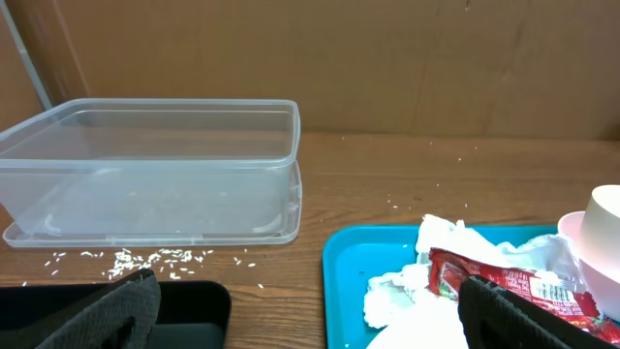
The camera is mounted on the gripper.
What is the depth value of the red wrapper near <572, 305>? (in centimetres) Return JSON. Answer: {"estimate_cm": 25.9}
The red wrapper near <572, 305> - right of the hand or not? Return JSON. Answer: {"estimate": true}
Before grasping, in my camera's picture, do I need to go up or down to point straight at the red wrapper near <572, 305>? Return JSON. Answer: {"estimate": "down"}
